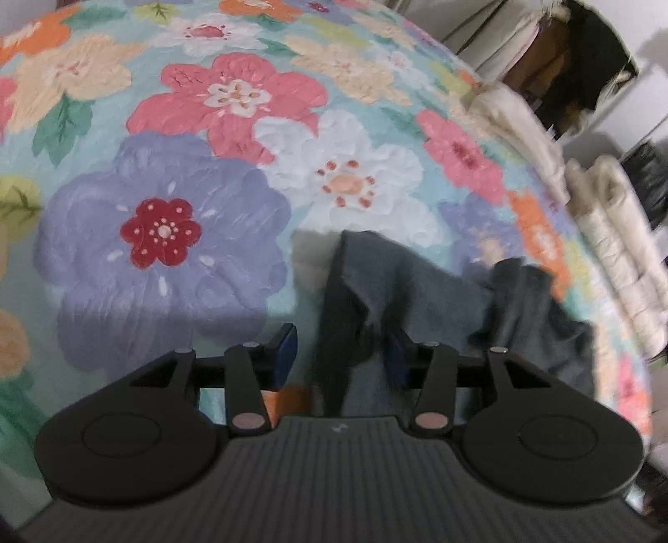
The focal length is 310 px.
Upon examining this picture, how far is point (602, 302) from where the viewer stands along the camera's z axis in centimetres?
43.0

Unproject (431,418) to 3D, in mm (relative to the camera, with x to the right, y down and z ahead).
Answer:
(21, 35, 60)

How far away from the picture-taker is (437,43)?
2.301 ft

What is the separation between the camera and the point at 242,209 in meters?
0.186

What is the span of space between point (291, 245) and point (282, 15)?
1.298 ft

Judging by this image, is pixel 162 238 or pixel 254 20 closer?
pixel 162 238

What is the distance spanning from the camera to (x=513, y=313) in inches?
8.29

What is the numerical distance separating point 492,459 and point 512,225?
1.162 ft

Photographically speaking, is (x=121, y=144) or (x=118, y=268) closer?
(x=118, y=268)

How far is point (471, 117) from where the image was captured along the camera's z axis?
1.563 ft

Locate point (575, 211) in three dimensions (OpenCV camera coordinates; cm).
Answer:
(50.5, -10.3, 51.5)

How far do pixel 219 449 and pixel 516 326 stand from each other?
8.80 inches

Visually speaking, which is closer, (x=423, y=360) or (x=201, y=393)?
(x=423, y=360)

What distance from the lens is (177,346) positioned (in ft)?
0.445

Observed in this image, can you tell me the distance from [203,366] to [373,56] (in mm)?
480

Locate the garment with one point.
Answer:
(368, 293)

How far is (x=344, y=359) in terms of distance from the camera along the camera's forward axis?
0.151 m

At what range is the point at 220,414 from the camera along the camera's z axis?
0.426 ft
